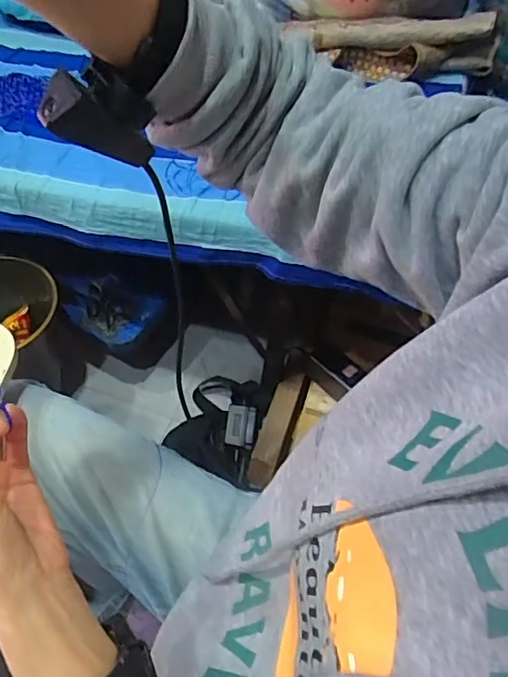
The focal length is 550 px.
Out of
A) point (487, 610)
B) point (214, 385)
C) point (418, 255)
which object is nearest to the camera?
point (487, 610)

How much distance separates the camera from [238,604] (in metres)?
0.42

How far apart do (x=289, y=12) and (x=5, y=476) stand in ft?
3.48

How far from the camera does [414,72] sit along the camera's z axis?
962 millimetres

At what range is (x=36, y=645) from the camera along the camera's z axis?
0.892 feet

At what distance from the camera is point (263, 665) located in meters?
0.36

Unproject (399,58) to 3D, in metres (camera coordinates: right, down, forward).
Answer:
(0.223, -0.460, 0.942)

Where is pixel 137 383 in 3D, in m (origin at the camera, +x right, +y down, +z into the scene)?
(-0.250, 0.092, 1.091)

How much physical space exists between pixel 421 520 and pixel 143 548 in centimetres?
35.8

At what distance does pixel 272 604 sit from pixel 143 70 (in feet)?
1.15

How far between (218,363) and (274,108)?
808mm

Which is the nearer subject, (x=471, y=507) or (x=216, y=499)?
(x=471, y=507)

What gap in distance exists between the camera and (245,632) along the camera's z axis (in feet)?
1.29

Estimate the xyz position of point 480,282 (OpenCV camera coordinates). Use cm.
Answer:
(11.1, -3.0, 30.9)

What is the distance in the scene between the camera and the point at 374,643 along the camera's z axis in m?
0.25

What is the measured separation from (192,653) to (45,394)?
0.28 metres

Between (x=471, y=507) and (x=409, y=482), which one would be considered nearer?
(x=471, y=507)

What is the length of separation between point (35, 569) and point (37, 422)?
25.8 cm

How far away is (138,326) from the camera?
0.99 m

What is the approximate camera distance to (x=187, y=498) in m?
0.55

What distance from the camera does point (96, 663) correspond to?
290 millimetres

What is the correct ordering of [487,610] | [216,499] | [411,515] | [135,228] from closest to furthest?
[487,610]
[411,515]
[216,499]
[135,228]

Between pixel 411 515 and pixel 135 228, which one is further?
pixel 135 228
